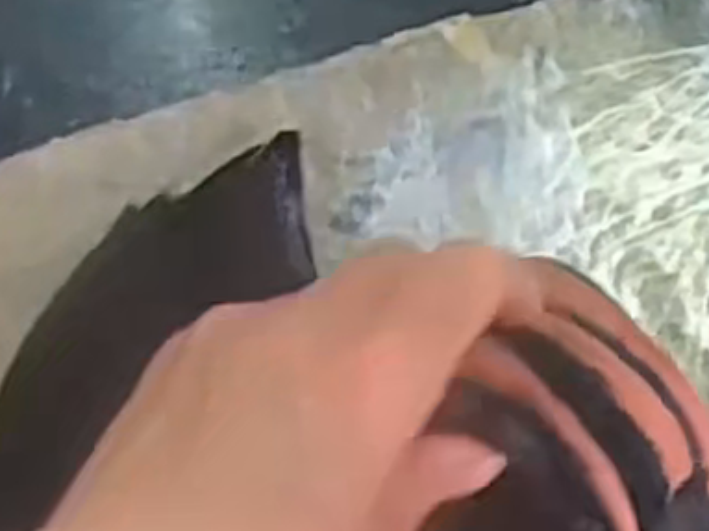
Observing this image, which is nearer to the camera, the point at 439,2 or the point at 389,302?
the point at 389,302

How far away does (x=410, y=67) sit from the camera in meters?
0.355

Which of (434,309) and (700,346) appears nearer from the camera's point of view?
(434,309)

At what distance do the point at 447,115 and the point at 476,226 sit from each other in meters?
0.030

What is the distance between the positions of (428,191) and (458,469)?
0.074m

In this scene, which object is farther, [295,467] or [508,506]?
[508,506]

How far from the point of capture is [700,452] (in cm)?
35.0

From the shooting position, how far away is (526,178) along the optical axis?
14.02 inches

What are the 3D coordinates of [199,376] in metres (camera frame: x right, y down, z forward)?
(-0.032, 0.023, 0.284)

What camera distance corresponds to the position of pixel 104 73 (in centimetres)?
35.3

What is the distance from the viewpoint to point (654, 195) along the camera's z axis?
14.15 inches

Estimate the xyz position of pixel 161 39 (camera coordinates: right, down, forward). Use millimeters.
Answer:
(-51, -59, 355)

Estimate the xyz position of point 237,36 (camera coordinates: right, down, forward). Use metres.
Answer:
(-0.031, -0.061, 0.357)

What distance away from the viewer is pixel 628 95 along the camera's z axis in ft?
1.176

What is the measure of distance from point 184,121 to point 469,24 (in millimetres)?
79

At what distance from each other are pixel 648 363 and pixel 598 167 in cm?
5.3

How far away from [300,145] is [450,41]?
0.160 ft

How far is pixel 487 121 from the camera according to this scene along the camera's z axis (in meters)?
0.356

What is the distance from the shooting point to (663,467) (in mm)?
342

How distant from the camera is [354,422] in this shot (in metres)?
0.271
